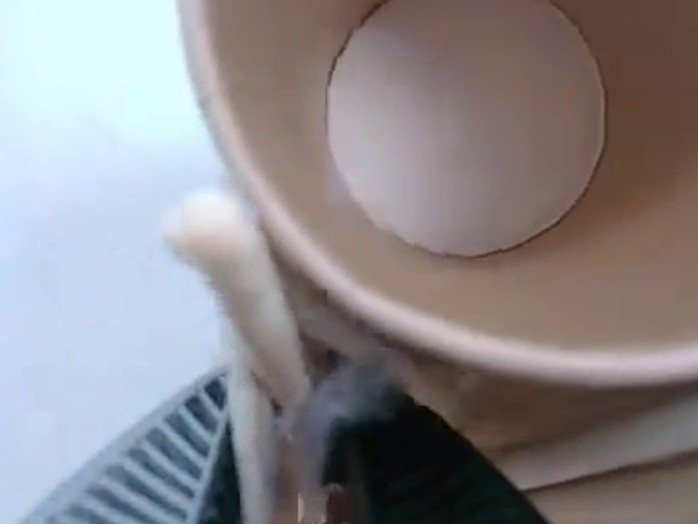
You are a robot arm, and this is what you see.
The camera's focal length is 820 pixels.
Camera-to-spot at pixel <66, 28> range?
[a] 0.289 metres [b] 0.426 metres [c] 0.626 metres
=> [a]
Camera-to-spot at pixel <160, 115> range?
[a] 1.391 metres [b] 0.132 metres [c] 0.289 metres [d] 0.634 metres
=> [c]
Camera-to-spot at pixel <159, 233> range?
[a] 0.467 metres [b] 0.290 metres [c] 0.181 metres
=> [b]
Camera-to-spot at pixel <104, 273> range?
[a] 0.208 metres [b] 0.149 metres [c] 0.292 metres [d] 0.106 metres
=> [c]
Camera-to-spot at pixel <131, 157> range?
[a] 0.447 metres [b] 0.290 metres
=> [b]
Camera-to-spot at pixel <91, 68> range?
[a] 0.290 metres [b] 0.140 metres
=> [a]
